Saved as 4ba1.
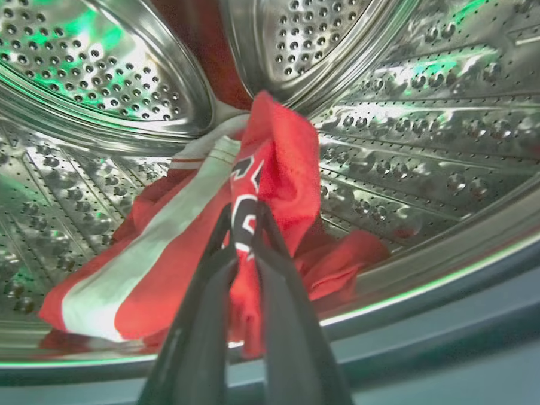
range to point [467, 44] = 0.289 metres
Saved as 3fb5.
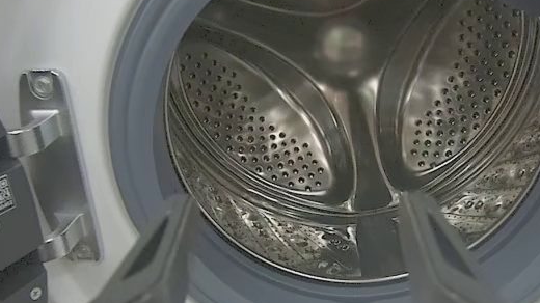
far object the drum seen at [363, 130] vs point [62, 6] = the drum seen at [363, 130]
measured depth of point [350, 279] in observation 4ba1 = 0.190 metres
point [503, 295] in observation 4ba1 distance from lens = 0.128 metres
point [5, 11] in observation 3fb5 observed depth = 0.315 metres
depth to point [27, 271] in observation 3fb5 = 0.334 metres
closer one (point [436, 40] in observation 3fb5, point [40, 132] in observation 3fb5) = point [40, 132] in observation 3fb5
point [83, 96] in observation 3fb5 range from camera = 0.346 metres
